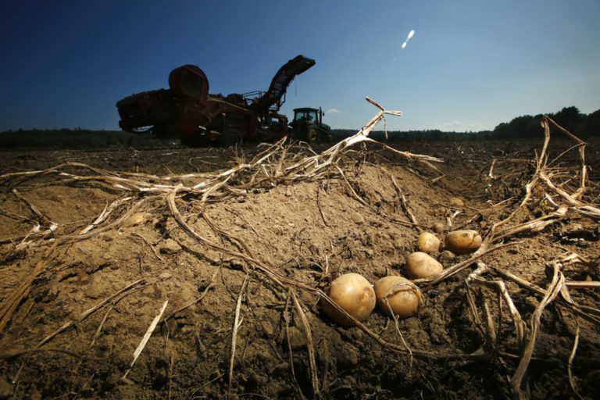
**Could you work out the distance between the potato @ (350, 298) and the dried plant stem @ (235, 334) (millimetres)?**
154 millimeters

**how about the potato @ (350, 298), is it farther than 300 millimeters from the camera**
yes

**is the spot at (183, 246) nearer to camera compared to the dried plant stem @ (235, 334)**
no

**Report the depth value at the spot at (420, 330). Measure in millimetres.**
411 millimeters

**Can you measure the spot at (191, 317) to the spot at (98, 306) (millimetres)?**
113 millimeters

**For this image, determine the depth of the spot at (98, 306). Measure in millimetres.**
379 millimeters

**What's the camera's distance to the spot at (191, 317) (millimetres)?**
390 millimeters

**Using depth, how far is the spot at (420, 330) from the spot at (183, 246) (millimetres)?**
350 millimeters

